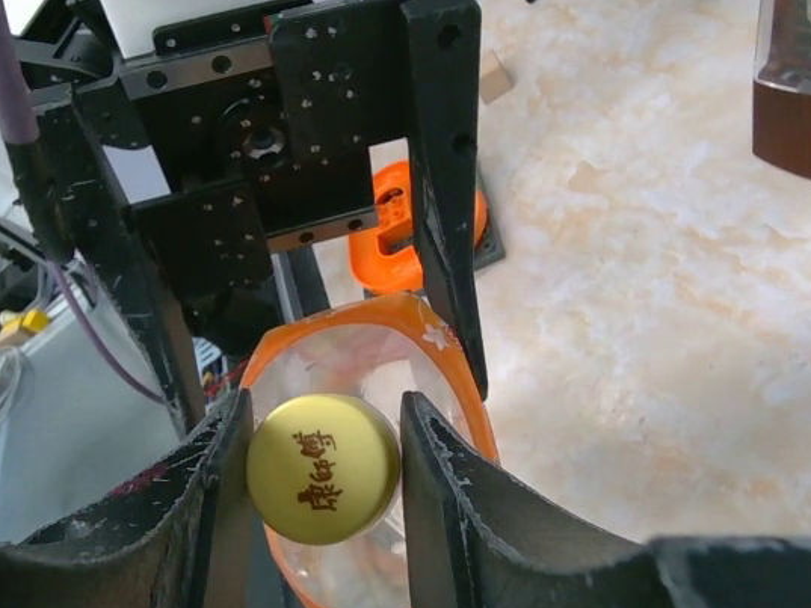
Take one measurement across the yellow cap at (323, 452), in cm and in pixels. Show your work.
Actual span ≈ 2.8 cm
Edges: (323, 394), (323, 543)
Span in the image = 543 - 394 = 149 px
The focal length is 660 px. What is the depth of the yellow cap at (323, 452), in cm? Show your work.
Distance from the camera = focal length · actual span / span in the image = 660 · 2.8 / 149 = 12.4 cm
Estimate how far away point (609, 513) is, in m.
0.377
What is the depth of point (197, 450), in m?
0.105
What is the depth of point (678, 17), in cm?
53.1
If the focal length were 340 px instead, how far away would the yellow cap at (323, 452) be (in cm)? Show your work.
Distance from the camera = focal length · actual span / span in the image = 340 · 2.8 / 149 = 6.4 cm
